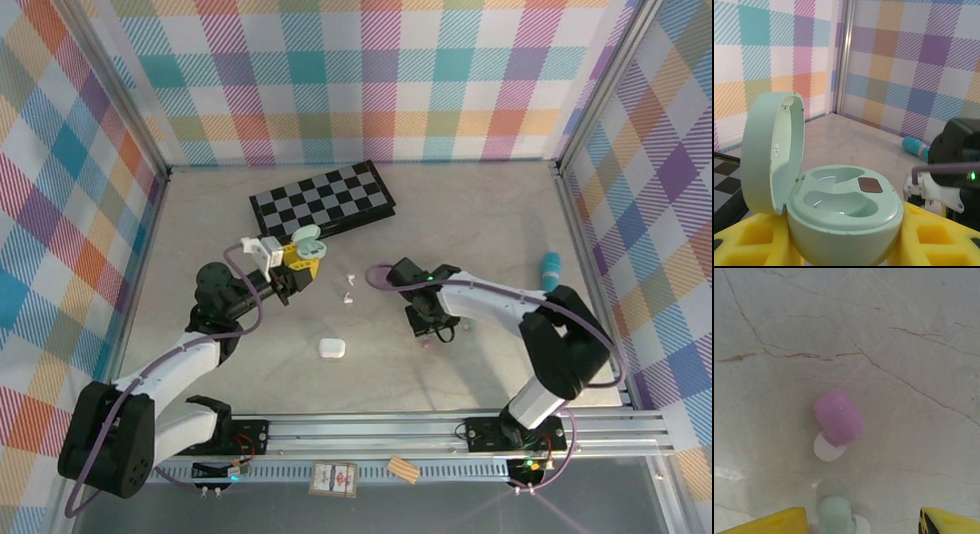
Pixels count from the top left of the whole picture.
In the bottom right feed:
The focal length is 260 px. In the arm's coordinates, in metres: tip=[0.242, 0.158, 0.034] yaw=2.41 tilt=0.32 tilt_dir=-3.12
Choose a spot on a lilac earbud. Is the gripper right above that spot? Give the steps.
Lilac earbud: at (840, 418)
Spot straight below the gripper: (850, 489)
Error right in the image ≈ -0.005 m
Error up in the image ≈ 0.037 m
Image right, in the arm's axes = (cos(yaw), sin(yaw)) = (cos(2.41), sin(2.41)) = (-0.744, 0.668)
Image up, in the arm's axes = (-sin(yaw), cos(yaw)) = (-0.668, -0.744)
Move = error right × image right + error up × image up = -0.005 × (-0.744, 0.668) + 0.037 × (-0.668, -0.744) = (-0.021, -0.031) m
Goal = tip + move = (0.242, 0.158) + (-0.021, -0.031) = (0.221, 0.127) m
Distance to move = √((-0.021)² + (-0.031)²) = 0.037 m
Lined up (within 0.02 m)? 0.037 ≥ 0.02, so no
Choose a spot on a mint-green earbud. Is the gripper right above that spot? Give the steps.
Mint-green earbud: at (835, 520)
Spot straight below the gripper: (850, 489)
Error right in the image ≈ -0.008 m
Error up in the image ≈ -0.012 m
Image right, in the arm's axes = (cos(yaw), sin(yaw)) = (cos(2.41), sin(2.41)) = (-0.744, 0.668)
Image up, in the arm's axes = (-sin(yaw), cos(yaw)) = (-0.668, -0.744)
Move = error right × image right + error up × image up = -0.008 × (-0.744, 0.668) + (-0.012) × (-0.668, -0.744) = (0.014, 0.004) m
Goal = tip + move = (0.242, 0.158) + (0.014, 0.004) = (0.256, 0.162) m
Distance to move = √(0.014² + 0.004²) = 0.015 m
Lined up (within 0.02 m)? 0.015 < 0.02, so yes
